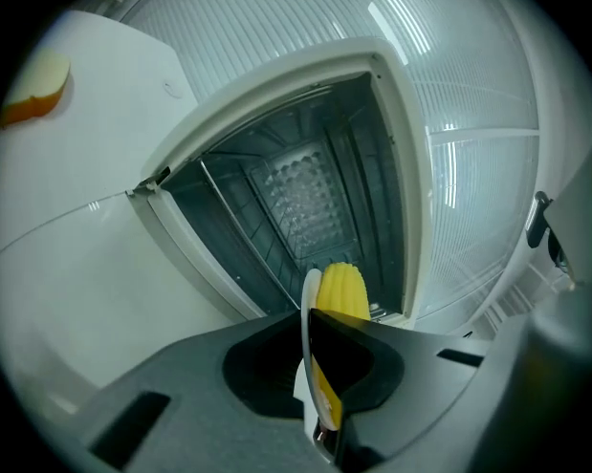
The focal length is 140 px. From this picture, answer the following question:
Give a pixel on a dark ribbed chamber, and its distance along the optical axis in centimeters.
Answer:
[298, 204], 36.4 centimeters

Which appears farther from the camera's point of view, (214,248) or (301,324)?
(214,248)

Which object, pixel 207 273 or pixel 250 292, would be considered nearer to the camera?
pixel 207 273

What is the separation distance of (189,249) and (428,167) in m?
0.239

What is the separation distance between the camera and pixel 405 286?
17.0 cm

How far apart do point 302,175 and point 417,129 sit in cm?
27.3

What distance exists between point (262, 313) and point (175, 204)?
0.189 meters

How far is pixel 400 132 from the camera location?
0.082 meters

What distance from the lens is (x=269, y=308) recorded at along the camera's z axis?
21.9 centimetres

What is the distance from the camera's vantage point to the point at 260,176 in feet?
1.058

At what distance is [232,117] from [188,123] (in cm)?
3.9

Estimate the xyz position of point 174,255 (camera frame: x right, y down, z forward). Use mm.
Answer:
(-138, 21, 137)

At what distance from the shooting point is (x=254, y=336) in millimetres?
62

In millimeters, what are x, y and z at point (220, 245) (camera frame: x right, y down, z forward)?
(-92, 10, 165)

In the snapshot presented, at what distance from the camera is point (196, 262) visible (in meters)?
0.148

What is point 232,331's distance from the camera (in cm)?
6.6

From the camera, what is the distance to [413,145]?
7.9cm

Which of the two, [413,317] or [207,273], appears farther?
[413,317]

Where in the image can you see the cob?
[341, 290]
